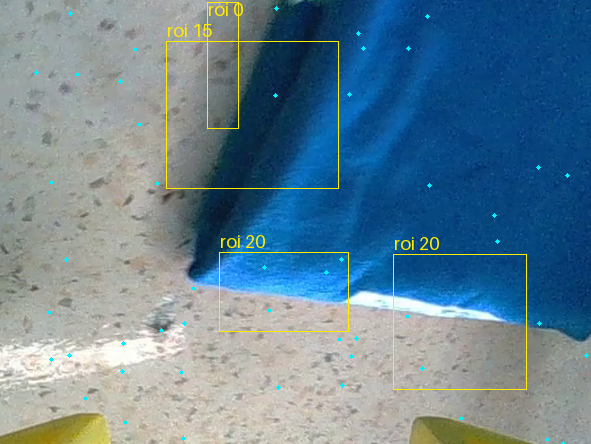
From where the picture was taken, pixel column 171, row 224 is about 119 millimeters away.
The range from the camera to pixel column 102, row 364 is 119 millimeters.
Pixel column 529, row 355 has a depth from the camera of 306 millimeters.
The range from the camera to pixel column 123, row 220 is 111 millimeters.
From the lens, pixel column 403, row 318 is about 201 millimeters away.
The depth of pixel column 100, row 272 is 111 millimeters.
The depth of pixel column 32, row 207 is 97 millimeters.
